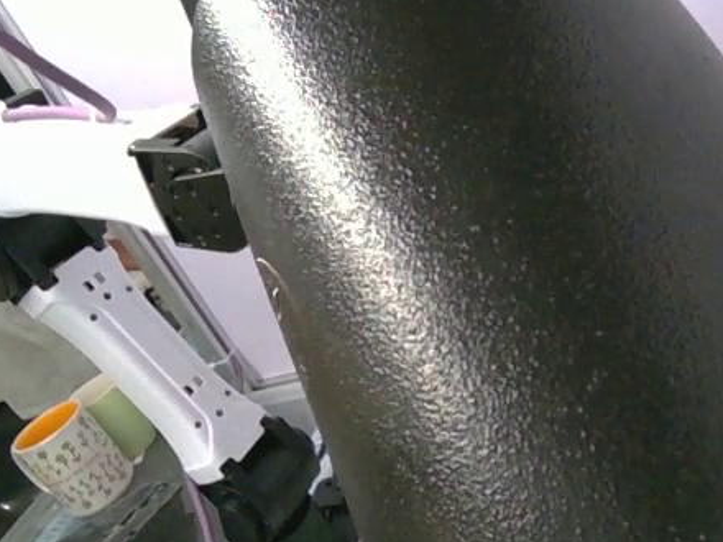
What is the length of the mug at [68, 457] at its widest or tallest, whichever is longer? Answer in a sentence.
I'd say 13.8 centimetres.

How far from the camera would you say the mug at [68, 457] is? Tell me briefly.
Depth: 82.9 centimetres.

